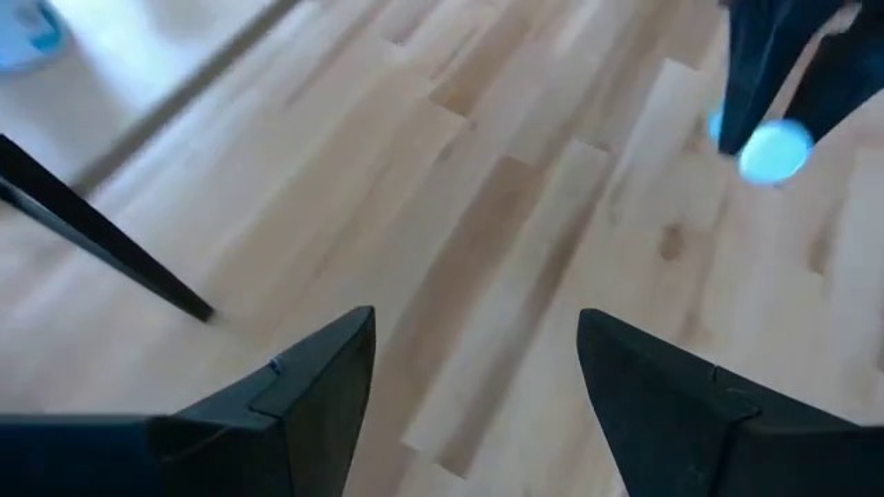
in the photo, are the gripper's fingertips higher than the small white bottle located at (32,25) No.
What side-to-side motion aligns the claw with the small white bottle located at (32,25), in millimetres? 181 millimetres to the left.
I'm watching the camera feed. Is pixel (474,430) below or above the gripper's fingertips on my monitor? Below.
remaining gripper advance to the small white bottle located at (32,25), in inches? 4.2 inches.
